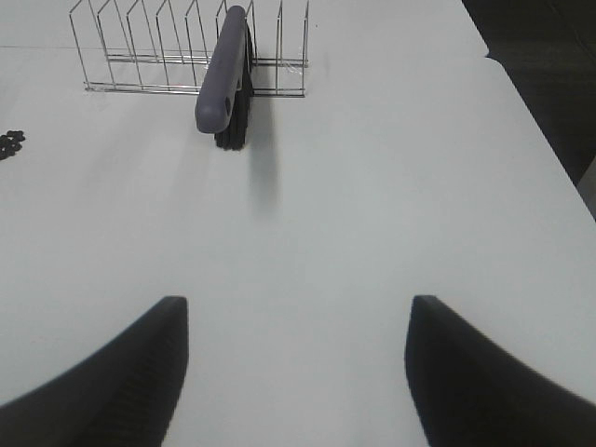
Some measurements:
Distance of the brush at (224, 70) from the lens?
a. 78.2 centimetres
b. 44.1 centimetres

b.

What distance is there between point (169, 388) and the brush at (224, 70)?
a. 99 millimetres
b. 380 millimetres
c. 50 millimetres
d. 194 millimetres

b.

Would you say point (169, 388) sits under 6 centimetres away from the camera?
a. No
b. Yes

a.

